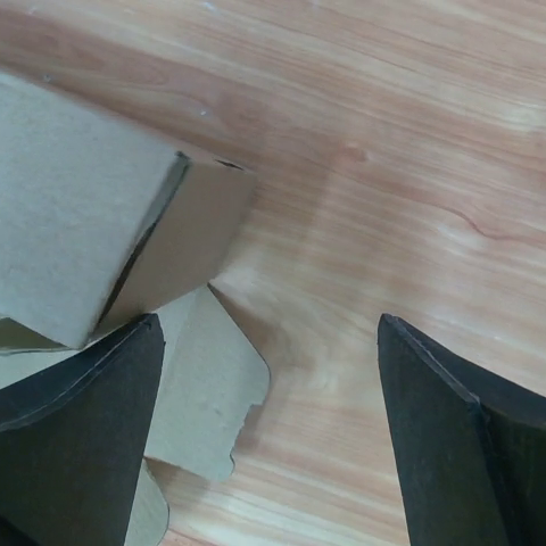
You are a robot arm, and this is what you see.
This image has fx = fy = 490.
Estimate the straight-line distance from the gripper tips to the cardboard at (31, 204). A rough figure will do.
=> Approximately 71 mm.
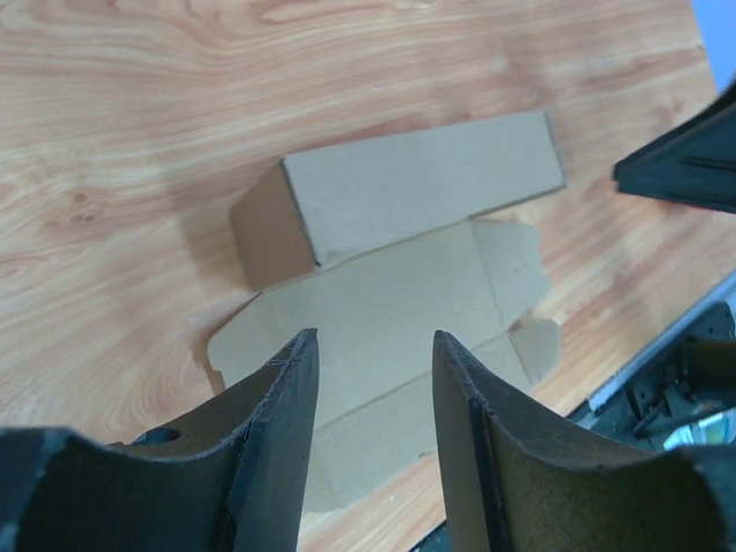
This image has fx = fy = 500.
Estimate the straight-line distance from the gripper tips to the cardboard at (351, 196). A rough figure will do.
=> Approximately 93 mm.
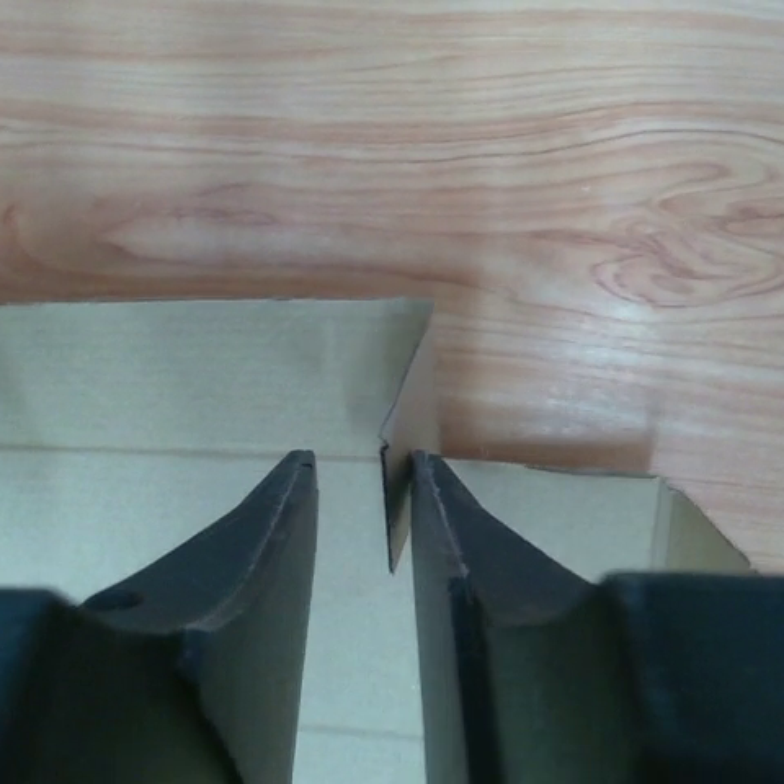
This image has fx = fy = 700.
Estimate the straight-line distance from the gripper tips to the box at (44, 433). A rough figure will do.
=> Approximately 94 mm.
